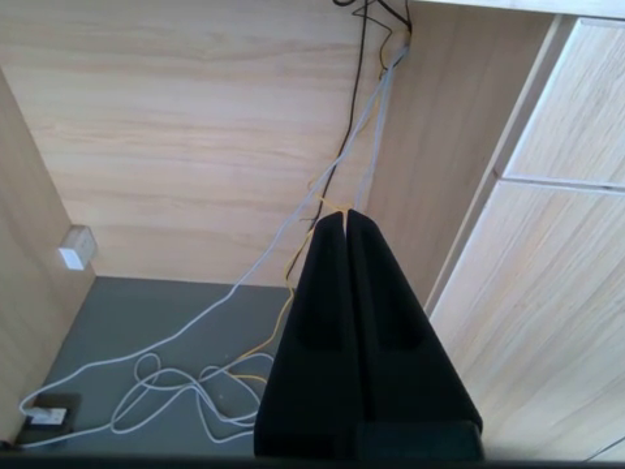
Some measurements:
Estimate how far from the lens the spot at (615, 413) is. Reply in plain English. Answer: 67.3 cm.
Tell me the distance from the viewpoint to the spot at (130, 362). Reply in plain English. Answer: The depth is 110.3 cm.
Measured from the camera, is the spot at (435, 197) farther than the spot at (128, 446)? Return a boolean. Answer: false
